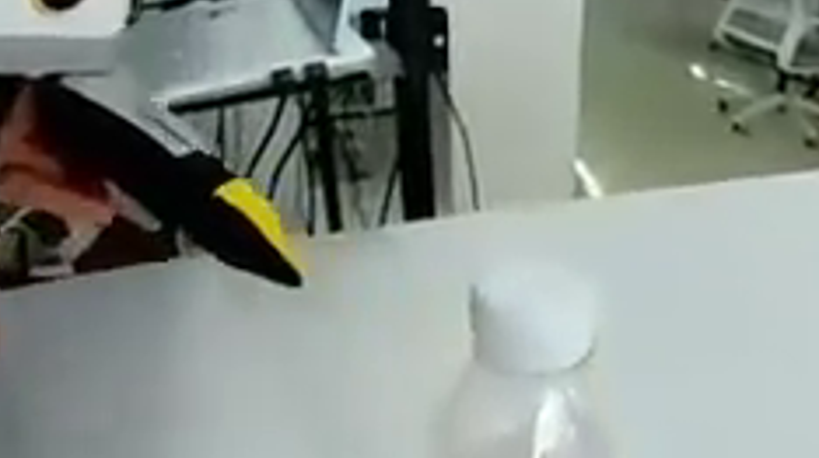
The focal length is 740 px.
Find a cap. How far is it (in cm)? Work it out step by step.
Position in the image: (530, 309)
Edges: (470, 319), (596, 319)
Size in the image = 596 - 470 = 126 px
Physical size ~ 3.2 cm
Distance = focal length * physical size / size in the image = 740 * 3.2 / 126 = 18.8 cm
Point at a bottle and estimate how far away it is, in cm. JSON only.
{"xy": [523, 456], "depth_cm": 19.6}
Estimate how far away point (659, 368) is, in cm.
44.3
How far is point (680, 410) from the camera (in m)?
0.409
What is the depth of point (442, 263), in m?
0.552
